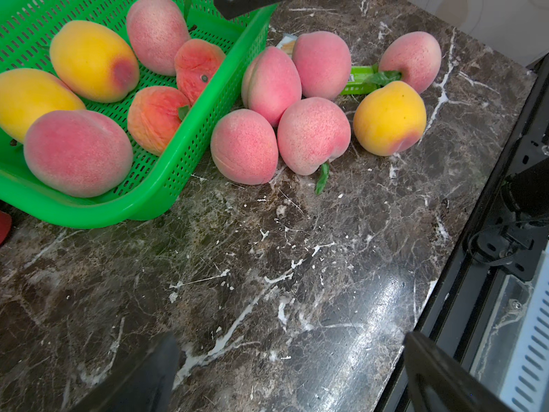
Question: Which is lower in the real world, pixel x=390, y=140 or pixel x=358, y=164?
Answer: Pixel x=358, y=164

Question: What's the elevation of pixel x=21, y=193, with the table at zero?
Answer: 0.099 metres

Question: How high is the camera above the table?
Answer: 0.270 metres

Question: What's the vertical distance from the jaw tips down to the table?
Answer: 0.163 metres

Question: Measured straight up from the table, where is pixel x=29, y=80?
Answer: 0.077 metres

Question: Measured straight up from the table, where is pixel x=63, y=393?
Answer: 0.000 metres

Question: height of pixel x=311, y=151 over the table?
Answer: 0.060 metres

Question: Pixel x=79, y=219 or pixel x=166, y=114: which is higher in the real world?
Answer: Pixel x=79, y=219

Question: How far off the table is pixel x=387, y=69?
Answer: 0.038 metres

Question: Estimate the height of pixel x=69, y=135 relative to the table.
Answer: 0.086 metres

